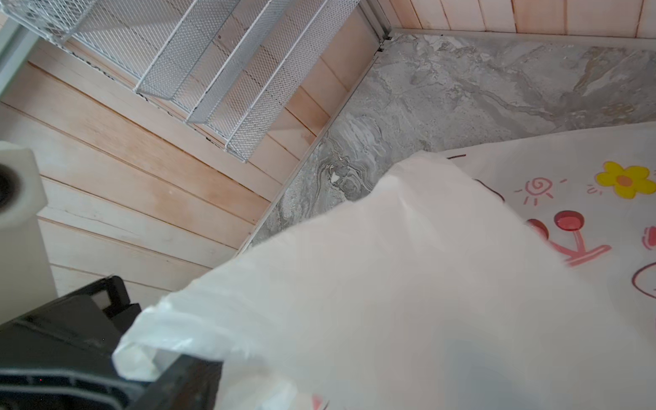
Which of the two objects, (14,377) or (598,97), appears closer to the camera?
(14,377)

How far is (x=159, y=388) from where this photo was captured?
0.249ft

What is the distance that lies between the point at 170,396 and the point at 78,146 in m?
0.531

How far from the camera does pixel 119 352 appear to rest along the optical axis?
86 mm

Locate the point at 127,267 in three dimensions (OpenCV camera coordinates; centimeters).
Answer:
(-40.0, 11.5, 58.3)

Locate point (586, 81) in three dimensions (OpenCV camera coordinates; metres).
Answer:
(0.299, -0.133, 0.309)

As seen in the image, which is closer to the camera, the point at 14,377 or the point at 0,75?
the point at 14,377

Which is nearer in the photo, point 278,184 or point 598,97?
point 598,97

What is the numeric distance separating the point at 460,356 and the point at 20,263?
25.1 cm

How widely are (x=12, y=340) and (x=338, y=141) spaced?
1.613 feet

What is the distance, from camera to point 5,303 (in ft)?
0.421

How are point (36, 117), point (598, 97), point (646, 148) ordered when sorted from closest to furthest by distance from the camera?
point (646, 148) < point (598, 97) < point (36, 117)

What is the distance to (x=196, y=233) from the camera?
62.3 cm

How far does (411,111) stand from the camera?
462mm

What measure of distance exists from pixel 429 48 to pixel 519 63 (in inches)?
6.43

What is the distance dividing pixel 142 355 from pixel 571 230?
0.339m

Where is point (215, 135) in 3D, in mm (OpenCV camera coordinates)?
(-213, -124, 532)

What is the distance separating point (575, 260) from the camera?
25.6cm

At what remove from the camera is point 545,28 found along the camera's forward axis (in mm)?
366

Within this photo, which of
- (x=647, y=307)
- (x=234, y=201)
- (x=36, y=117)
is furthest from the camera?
(x=234, y=201)

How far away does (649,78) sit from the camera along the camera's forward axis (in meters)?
0.275

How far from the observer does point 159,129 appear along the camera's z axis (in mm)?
490

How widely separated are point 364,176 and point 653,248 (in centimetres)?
33.0
